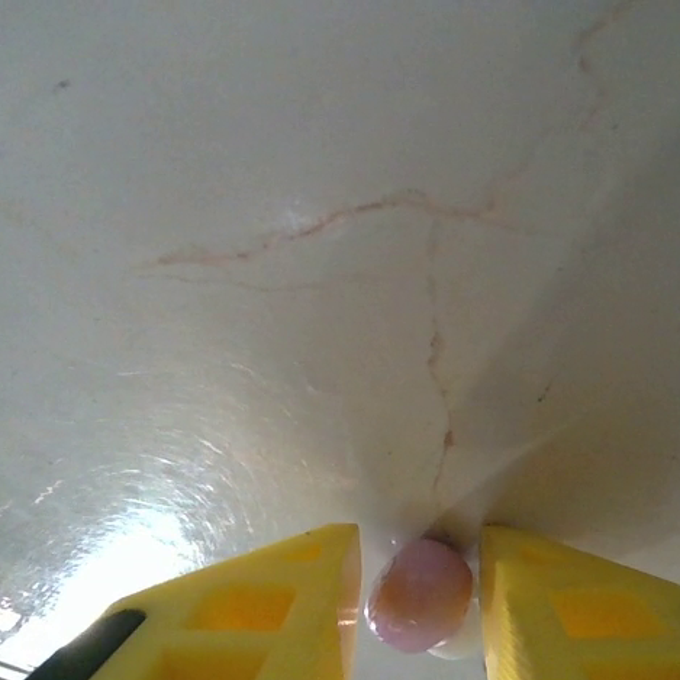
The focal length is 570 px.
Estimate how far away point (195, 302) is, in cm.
7.4
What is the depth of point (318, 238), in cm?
6.3
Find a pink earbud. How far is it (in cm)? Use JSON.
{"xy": [422, 592], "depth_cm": 8.8}
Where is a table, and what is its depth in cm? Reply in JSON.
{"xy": [387, 218], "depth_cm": 5.9}
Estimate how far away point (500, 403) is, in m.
0.07
